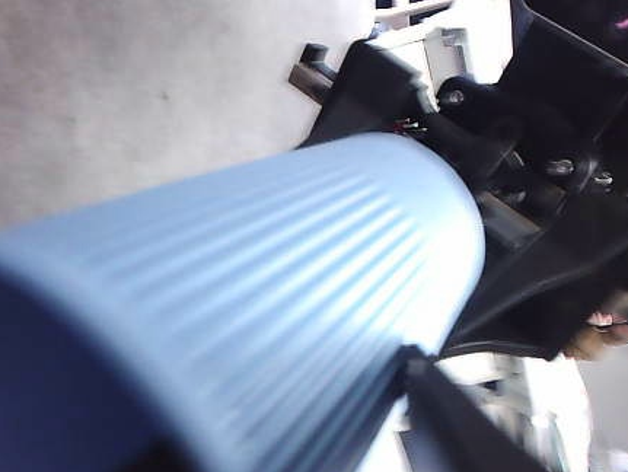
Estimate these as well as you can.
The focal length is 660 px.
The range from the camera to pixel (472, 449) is 3 in.
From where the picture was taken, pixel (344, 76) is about 8 in away.
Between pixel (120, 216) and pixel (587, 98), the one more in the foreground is pixel (120, 216).
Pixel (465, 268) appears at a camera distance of 6 in.
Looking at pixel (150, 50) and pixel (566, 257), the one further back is pixel (150, 50).
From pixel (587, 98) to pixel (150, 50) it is 10 in.
